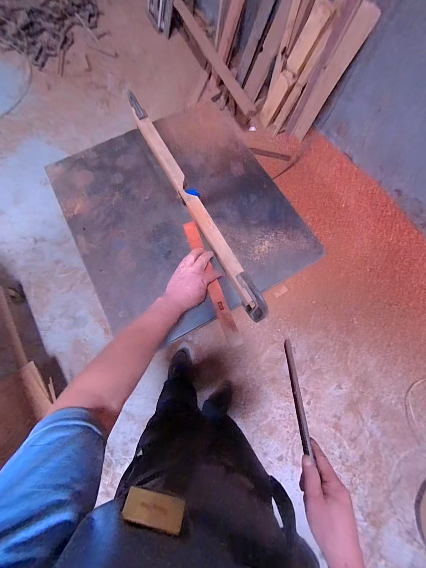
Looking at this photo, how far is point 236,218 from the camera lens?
2.023 ft

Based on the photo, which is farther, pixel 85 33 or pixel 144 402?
pixel 85 33

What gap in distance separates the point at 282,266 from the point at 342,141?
54.43 inches

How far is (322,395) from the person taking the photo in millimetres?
1218

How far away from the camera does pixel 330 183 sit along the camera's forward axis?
1.485 meters

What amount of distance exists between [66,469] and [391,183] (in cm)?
184.6

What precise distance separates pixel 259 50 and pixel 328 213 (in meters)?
1.143

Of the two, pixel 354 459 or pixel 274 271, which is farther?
pixel 354 459

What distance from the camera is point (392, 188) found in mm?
1367

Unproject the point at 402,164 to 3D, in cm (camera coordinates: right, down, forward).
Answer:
(106.9, -67.8, 127.3)

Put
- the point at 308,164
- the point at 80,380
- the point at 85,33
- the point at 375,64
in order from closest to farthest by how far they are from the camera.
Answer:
the point at 80,380 → the point at 375,64 → the point at 308,164 → the point at 85,33

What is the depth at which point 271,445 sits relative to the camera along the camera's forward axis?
3.782 feet

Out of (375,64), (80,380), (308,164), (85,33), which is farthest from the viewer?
(85,33)

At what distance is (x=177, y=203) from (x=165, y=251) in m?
0.143

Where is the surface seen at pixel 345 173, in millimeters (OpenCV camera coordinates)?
(866, -719, 1469)

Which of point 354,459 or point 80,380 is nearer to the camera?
point 80,380

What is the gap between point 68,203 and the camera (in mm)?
635

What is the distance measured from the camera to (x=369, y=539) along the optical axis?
1.058m

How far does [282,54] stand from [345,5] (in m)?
0.373

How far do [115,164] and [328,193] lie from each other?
1.348m

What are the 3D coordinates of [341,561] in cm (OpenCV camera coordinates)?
(16.3, 35.1, 28.5)

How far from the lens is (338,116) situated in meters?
1.359

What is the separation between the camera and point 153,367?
1244 mm
